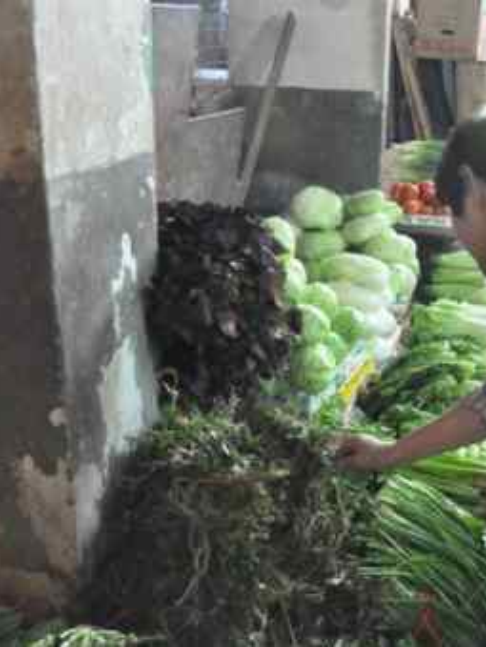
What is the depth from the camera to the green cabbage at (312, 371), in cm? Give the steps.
Edges: (316, 343), (316, 394)
True size across the line of sight ~ 20.5 cm
Apparent size = 394 - 343 = 51 px
Focal length ~ 830 px
Depth = focal length * true size / apparent size = 830 * 20.5 / 51 = 333.6 cm
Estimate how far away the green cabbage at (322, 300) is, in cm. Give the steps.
Edges: (303, 288), (338, 307)
True size across the line of sight ~ 19.2 cm
Apparent size = sqrt((338 - 303)**2 + (307 - 288)**2) = 40 px
Depth = focal length * true size / apparent size = 830 * 19.2 / 40 = 398.4 cm
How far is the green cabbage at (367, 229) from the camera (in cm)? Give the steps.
Edges: (344, 239), (388, 215)
True size across the line of sight ~ 31.1 cm
Apparent size = sqrt((388 - 344)**2 + (239 - 215)**2) = 50 px
Depth = focal length * true size / apparent size = 830 * 31.1 / 50 = 516.3 cm
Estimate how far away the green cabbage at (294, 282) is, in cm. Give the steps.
Edges: (293, 257), (295, 303)
True size across the line of sight ~ 22.2 cm
Apparent size = sqrt((295 - 293)**2 + (303 - 257)**2) = 46 px
Depth = focal length * true size / apparent size = 830 * 22.2 / 46 = 400.6 cm
